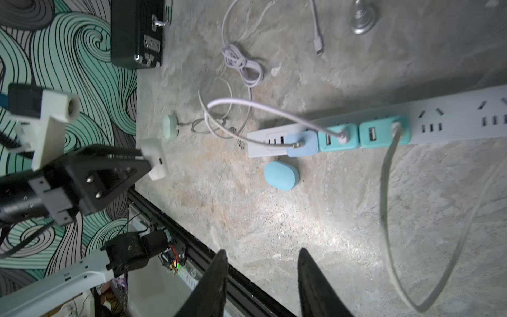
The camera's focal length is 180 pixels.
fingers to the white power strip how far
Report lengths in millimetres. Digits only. 228
